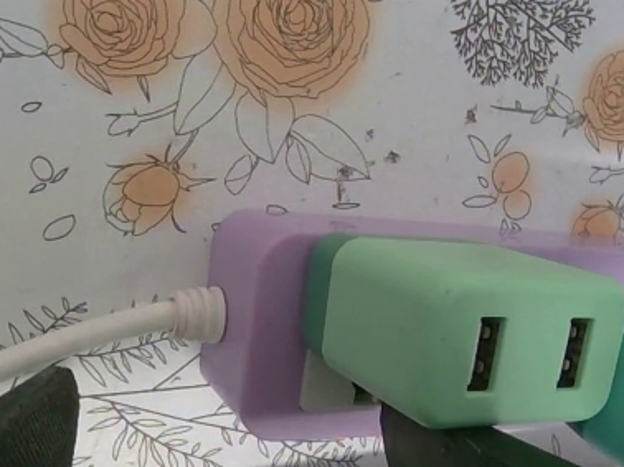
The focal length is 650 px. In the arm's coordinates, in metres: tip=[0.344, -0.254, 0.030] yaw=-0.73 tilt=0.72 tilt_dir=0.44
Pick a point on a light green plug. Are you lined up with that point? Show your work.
Light green plug: at (456, 334)
Going straight down, the gripper lands at: (225, 383)
Error right in the image ≈ 0.018 m
Error up in the image ≈ 0.024 m
Image right, in the arm's axes = (cos(yaw), sin(yaw)) = (cos(-0.73), sin(-0.73)) = (0.745, -0.667)
Image up, in the arm's axes = (-sin(yaw), cos(yaw)) = (0.667, 0.745)
Move = error right × image right + error up × image up = 0.018 × (0.745, -0.667) + 0.024 × (0.667, 0.745) = (0.029, 0.006) m
New position = tip + move = (0.344, -0.254) + (0.029, 0.006) = (0.373, -0.248) m
Distance to move = √(0.029² + 0.006²) = 0.030 m
Lined up (within 0.02 m)? 0.030 ≥ 0.02, so no
